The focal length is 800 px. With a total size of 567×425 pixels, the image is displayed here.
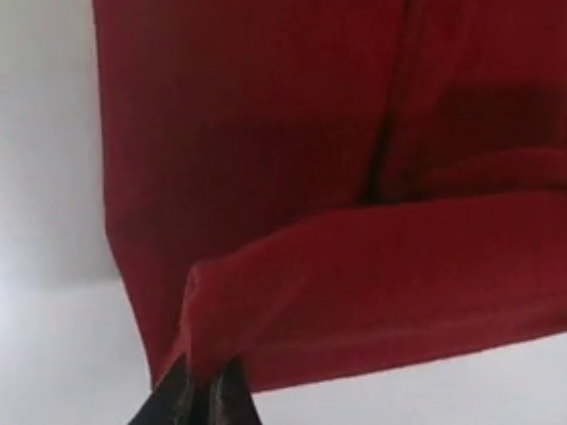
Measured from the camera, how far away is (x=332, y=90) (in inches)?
9.20

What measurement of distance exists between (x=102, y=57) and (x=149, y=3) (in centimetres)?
1.9

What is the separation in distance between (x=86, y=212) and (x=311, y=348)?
0.100 metres

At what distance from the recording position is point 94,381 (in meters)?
0.244

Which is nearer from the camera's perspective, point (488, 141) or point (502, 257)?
point (502, 257)

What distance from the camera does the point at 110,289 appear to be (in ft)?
0.774

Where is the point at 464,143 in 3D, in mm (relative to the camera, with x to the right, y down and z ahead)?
(57, -21, 259)

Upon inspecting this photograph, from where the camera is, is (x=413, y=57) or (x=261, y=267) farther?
(x=413, y=57)

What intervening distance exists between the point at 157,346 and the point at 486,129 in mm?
126

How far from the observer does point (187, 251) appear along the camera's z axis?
0.228 m

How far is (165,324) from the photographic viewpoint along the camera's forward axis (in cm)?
21.9

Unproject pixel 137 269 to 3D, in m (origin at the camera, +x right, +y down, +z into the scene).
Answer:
(-0.042, 0.017, 0.228)

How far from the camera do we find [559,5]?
0.260 meters

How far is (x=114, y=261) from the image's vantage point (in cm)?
23.3

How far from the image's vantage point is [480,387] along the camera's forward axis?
0.315 m

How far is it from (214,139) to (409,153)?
6.2cm

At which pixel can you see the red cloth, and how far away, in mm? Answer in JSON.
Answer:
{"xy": [401, 269], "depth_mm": 149}

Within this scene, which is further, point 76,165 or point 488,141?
point 488,141
